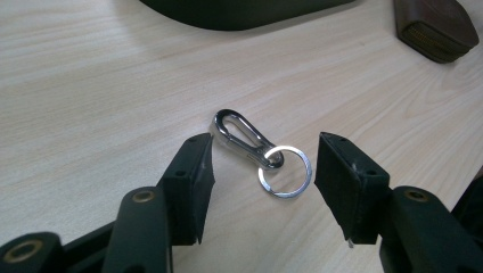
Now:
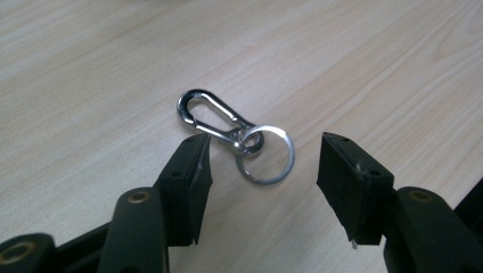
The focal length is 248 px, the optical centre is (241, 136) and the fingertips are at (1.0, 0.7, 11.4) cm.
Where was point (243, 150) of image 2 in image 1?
[268, 165]
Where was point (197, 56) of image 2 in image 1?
[228, 84]
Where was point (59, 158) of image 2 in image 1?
[96, 152]
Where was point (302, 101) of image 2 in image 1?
[313, 132]
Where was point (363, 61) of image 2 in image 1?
[356, 111]
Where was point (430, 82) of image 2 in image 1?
[404, 134]
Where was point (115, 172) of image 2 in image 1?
[148, 171]
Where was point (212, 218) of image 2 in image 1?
[235, 226]
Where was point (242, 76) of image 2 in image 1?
[263, 107]
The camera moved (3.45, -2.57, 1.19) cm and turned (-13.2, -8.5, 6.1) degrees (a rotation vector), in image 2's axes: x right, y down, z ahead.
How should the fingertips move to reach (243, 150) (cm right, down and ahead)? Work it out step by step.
Same point in image 1: (268, 165)
Lens distortion: small
Corrected for the turn = (268, 165) rotated by (13.2, 8.5, -6.1) degrees = (306, 102)
Disparity in x = 306 − 243 = 63 px
Pixels from centre = 306 − 241 = 65 px
Depth = (focal length × move right − pixels from centre × move ahead) / disparity = (248 × 3.45 − 65 × 1.19) / 63 = (855.6 − 77.35) / 63 = 778.25 / 63 = 12.4 cm
Right of the camera = (x − centre x) × depth / focal length = (243 − 241) × 12.4 / 248 = 0.1 cm
Down from the camera = (y − centre y) × depth / focal length = (150 − 136) × 12.4 / 248 = 0.7 cm
Offset = (right, down, depth) − fingertips = (0.1, 0.7, 12.4) − (1.0, 0.7, 11.4) = (-0.9, 0.0, 1.0) cm
Would the fingertips close on that exact spot? maybe
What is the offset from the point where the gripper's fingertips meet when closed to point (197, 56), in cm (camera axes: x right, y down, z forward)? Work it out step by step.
Same point in image 1: (228, 84)
Lens distortion: small
Corrected for the turn = (228, 84) rotated by (13.2, 8.5, -6.1) degrees = (256, 20)
Disparity in x = 256 − 197 = 59 px
Pixels from centre = 256 − 241 = 15 px
Depth = (focal length × move right − pixels from centre × move ahead) / disparity = (248 × 3.45 − 15 × 1.19) / 59 = (855.6 − 17.85) / 59 = 837.75 / 59 = 14.2 cm
Right of the camera = (x − centre x) × depth / focal length = (197 − 241) × 14.2 / 248 = -2.5 cm
Down from the camera = (y − centre y) × depth / focal length = (56 − 136) × 14.2 / 248 = -4.6 cm
Offset = (right, down, depth) − fingertips = (-2.5, -4.6, 14.2) − (1.0, 0.7, 11.4) = (-3.5, -5.3, 2.8) cm
Would the fingertips close on that exact spot? no
